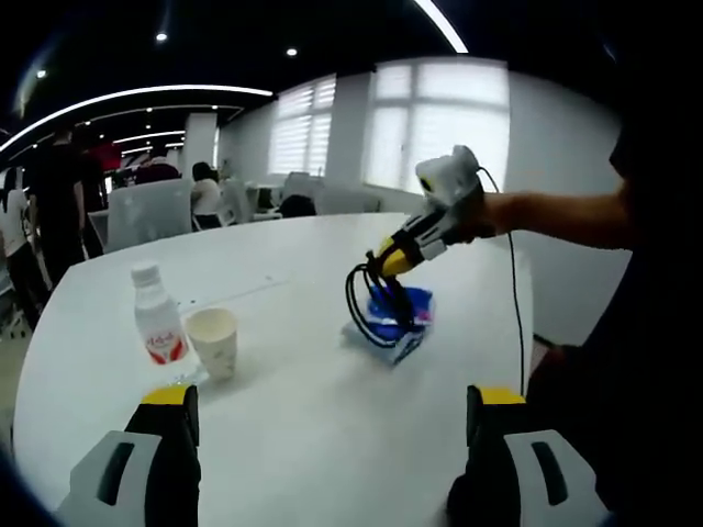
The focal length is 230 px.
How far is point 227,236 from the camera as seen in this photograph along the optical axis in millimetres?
762

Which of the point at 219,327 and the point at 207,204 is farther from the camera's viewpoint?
the point at 207,204

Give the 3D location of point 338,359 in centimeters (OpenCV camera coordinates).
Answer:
(-1.3, 12.9, 33.1)

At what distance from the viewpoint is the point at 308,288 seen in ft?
1.63

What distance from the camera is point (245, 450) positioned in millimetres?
186

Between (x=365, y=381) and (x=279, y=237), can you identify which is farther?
(x=279, y=237)

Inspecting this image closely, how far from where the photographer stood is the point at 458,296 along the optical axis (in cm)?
51.6

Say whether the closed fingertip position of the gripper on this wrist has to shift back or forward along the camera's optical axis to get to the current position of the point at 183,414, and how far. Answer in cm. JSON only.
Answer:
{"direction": "back", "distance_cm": 6.4}

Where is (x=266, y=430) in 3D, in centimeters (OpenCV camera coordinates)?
(-9.5, 18.5, 21.5)

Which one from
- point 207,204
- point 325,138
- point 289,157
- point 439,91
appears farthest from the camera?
point 289,157

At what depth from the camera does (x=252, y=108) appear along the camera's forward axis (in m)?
3.95

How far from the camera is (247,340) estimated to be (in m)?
0.34

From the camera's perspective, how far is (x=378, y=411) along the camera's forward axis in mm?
257

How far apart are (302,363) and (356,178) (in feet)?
8.88

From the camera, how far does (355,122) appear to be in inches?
97.00

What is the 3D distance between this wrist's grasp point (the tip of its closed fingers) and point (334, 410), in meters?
0.18

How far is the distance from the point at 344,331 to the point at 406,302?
4.73 inches

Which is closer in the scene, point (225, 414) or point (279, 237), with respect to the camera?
point (225, 414)

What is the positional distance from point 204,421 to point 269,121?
15.911 ft

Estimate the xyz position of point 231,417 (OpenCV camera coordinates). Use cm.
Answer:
(-14.4, 17.8, 22.0)

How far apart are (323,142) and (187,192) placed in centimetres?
253.8

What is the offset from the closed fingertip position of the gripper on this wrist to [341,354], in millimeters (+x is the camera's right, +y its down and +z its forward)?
(-8, 73, 218)

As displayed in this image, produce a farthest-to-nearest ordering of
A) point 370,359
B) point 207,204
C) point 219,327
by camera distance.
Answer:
point 207,204 → point 370,359 → point 219,327

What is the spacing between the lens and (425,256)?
0.29m

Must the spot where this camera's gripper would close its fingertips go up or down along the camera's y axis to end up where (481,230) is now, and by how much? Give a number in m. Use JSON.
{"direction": "up", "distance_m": 0.110}

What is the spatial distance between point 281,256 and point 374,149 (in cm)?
230.1

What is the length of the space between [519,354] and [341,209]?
87.03 inches
